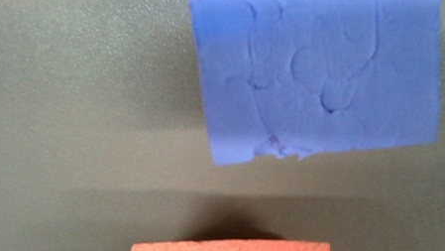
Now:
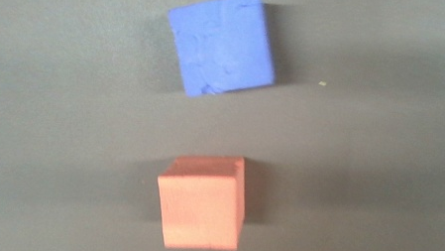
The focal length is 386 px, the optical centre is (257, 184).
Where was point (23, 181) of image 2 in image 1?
out of view
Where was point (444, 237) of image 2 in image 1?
out of view
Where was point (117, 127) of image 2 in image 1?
[48, 192]
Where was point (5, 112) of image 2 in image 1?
out of view
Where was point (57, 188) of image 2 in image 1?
out of view
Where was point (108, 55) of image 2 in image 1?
[28, 45]
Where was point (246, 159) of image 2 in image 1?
out of view
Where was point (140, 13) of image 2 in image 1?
out of view
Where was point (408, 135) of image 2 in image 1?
out of view
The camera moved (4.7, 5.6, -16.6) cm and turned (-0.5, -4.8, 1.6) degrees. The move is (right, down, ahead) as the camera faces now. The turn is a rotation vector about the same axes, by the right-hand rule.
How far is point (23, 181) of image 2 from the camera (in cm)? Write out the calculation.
Match in image 1: out of view, so can't triangulate
Depth ≈ 36.8 cm
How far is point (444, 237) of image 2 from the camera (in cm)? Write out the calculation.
Match in image 1: out of view, so can't triangulate
Depth ≈ 35.7 cm
